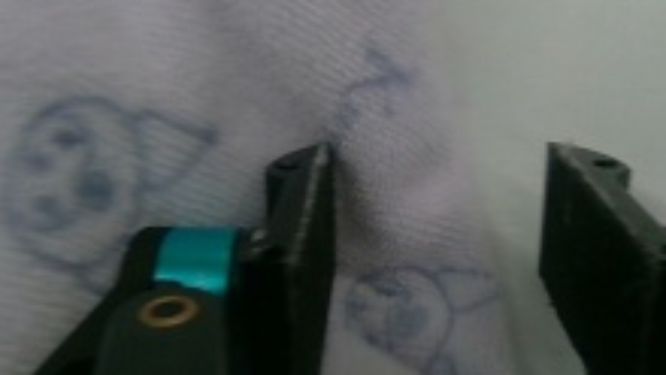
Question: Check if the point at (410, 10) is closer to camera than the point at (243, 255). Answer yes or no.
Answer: No.

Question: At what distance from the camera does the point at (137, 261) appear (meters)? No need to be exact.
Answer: 0.08 m.

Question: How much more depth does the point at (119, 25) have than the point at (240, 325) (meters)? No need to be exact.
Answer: 0.05 m.

